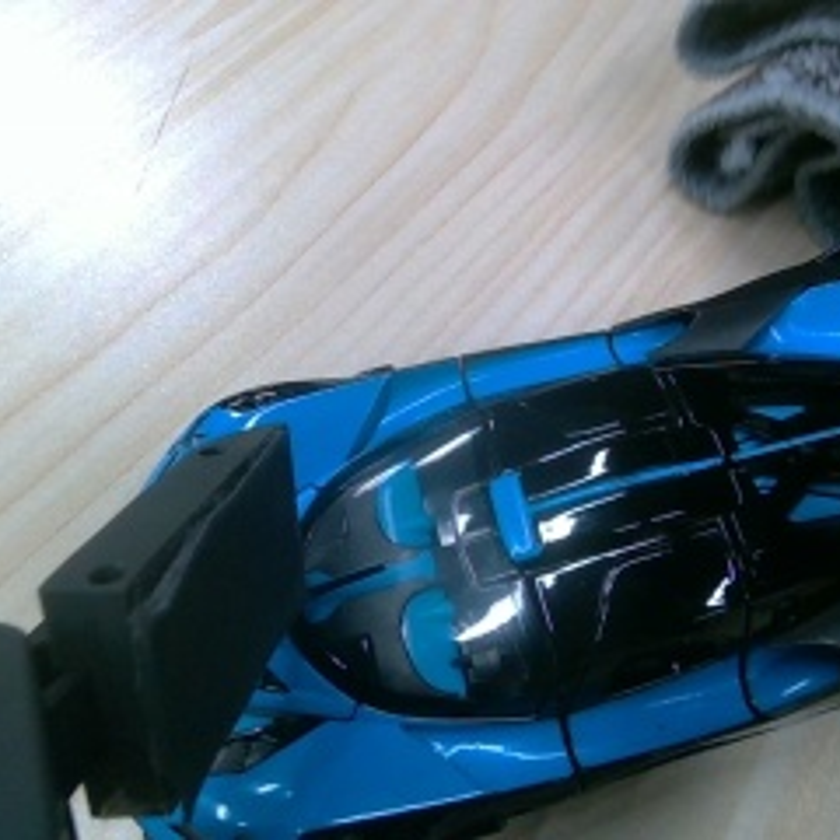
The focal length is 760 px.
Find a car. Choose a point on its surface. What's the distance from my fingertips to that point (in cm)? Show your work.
Where the fingertips would meet: pixel (580, 471), depth ≈ 11.4 cm
Car: pixel (593, 502), depth ≈ 9.7 cm
Ahead = object depth - fingertip depth = 9.7 - 11.4 = -1.7 cm
Right of the fingertips ≈ 0.0 cm
Down from the fingertips ≈ 0.3 cm
Distance = √(ahead² + right² + down²) = √((-1.7)² + 0.0² + 0.3²) = 1.7 cm
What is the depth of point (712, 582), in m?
0.095
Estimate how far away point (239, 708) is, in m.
0.074
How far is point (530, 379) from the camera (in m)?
0.117
